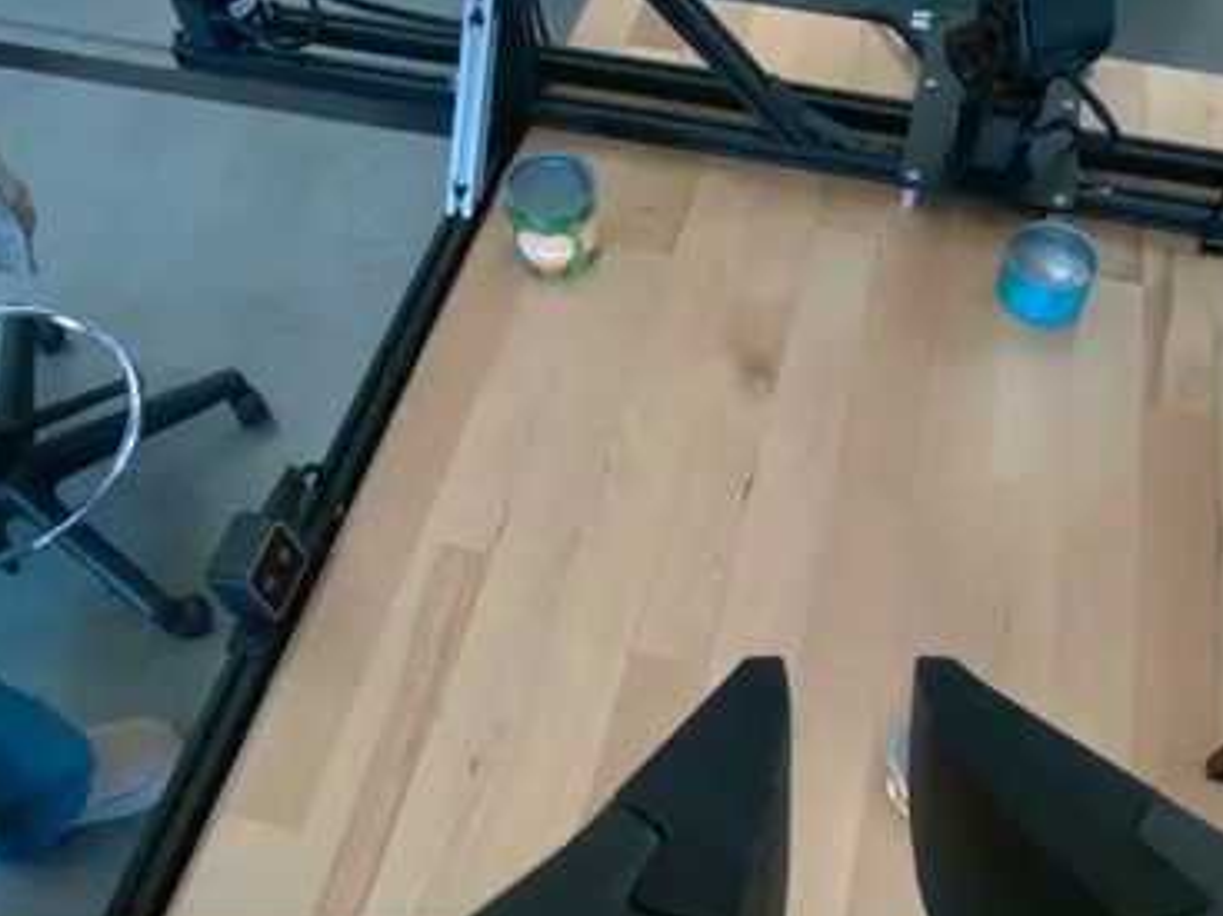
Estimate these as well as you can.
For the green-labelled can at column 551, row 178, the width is 5.8 cm.
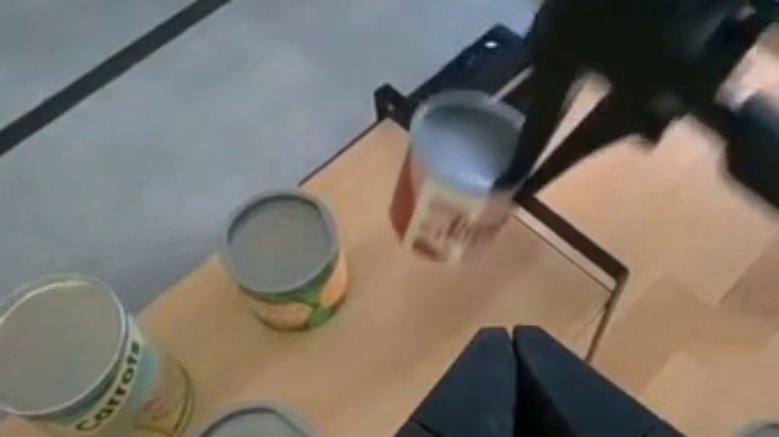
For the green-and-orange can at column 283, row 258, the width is 5.9 cm.
